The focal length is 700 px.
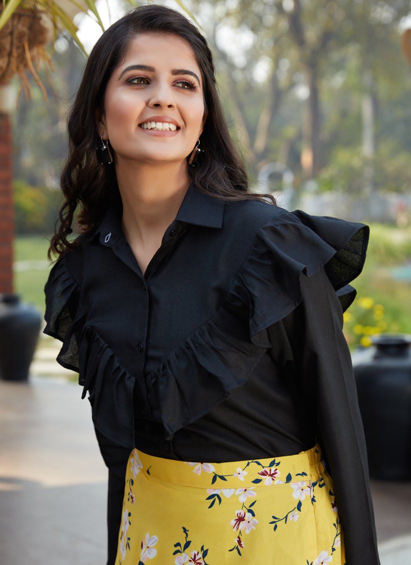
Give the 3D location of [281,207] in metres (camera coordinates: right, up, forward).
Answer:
(0.16, 0.16, 1.47)

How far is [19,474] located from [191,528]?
2.96 m

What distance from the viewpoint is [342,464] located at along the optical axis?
1.34 m

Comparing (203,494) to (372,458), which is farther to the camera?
(372,458)

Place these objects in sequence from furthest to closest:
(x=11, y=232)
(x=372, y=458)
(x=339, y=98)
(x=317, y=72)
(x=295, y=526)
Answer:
(x=339, y=98) → (x=317, y=72) → (x=11, y=232) → (x=372, y=458) → (x=295, y=526)

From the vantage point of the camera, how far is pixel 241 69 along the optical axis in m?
27.7

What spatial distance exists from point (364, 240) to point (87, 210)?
28.0 inches

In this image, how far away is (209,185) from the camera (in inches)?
58.9

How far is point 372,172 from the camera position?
21.7 m

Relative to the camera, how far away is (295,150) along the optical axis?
3438cm

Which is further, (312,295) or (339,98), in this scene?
(339,98)

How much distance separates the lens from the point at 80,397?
586cm

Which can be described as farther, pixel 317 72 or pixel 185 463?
pixel 317 72

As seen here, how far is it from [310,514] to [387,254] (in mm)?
12767

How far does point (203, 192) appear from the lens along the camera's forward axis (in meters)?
1.47

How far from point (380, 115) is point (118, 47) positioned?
3289 centimetres

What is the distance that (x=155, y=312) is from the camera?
1.39m

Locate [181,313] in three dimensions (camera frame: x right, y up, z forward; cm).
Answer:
(-5, -6, 136)

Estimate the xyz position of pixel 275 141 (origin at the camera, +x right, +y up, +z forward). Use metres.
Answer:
(3.25, 6.53, 32.19)

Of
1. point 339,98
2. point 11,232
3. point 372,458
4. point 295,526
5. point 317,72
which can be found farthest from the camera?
point 339,98

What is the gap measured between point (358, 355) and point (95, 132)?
2.82 meters

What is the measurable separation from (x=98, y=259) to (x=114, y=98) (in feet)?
1.19

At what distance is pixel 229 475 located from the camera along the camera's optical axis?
133cm
